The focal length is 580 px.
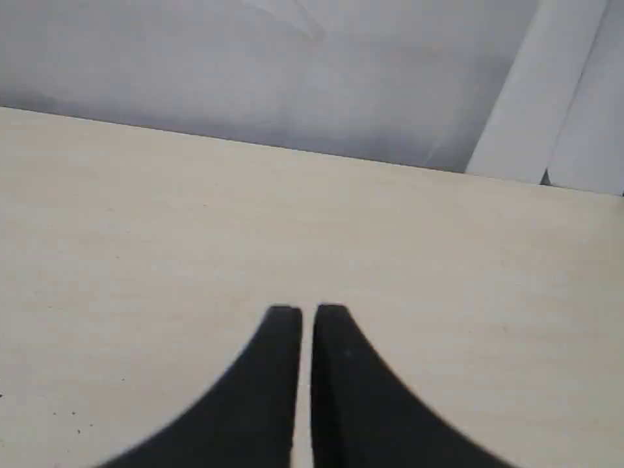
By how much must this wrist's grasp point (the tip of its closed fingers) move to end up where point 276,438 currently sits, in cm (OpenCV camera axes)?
(-0.3, 0.1, -5.2)

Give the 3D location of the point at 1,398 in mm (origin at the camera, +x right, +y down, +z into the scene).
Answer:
(-173, 92, 325)

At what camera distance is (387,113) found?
27.86 inches

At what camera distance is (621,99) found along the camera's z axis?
67.8 cm

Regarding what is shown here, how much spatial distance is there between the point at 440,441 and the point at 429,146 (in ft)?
2.263

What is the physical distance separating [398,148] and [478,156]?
98 mm

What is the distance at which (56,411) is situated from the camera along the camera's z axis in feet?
1.066

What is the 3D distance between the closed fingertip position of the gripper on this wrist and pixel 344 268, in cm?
38.6

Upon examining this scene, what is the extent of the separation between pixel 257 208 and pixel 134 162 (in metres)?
0.144

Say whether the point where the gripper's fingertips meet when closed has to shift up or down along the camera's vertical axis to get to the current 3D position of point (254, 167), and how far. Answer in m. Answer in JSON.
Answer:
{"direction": "up", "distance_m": 0.098}

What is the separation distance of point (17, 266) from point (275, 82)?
0.374 m

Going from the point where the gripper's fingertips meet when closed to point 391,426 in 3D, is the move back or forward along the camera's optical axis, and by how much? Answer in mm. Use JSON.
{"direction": "back", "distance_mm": 49}

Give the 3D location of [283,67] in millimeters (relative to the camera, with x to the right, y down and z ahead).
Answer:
(-34, -195, 675)

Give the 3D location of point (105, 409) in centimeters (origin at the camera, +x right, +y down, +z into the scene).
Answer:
(-11.8, 10.0, 33.3)

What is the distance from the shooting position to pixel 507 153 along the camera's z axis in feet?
2.363

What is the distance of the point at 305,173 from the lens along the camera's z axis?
2.159ft

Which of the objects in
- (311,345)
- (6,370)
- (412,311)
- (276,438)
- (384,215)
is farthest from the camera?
(384,215)

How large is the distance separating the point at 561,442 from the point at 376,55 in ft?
1.479

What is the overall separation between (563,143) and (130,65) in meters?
0.524

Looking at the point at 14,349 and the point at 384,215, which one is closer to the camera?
the point at 14,349

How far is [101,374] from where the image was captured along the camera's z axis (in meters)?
0.354

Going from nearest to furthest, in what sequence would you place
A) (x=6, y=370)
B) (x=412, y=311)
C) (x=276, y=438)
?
(x=276, y=438) → (x=6, y=370) → (x=412, y=311)

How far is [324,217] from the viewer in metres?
0.577

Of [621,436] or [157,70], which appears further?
[157,70]

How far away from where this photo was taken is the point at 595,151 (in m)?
0.714

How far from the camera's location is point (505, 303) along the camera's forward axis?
1.656ft

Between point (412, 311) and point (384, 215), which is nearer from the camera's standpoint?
point (412, 311)
